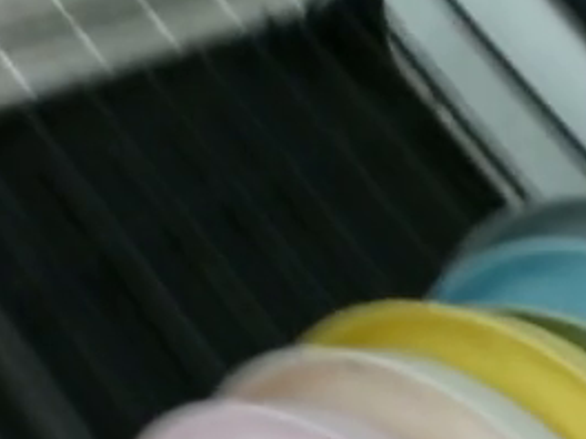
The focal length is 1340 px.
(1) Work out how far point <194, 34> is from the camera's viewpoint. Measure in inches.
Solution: 24.9 in.
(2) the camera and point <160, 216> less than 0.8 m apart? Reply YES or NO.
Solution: YES.
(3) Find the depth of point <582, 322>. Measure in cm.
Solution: 36.2 cm.
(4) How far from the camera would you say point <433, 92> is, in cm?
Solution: 64.0 cm.
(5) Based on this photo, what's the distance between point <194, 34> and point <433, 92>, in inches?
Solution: 4.6 in.
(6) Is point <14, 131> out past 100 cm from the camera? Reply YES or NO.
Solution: NO.
